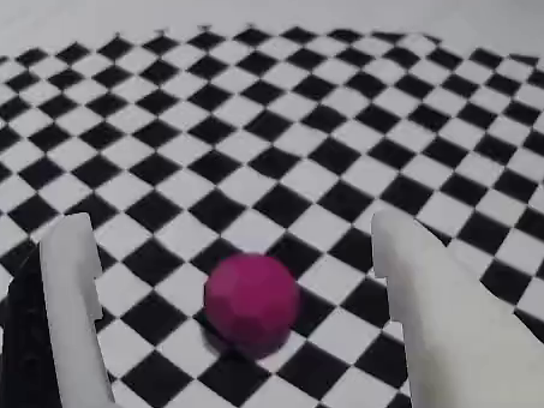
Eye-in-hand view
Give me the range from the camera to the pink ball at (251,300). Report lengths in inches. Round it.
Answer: About 8in.
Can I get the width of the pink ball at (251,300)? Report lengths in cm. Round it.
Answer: About 3cm.
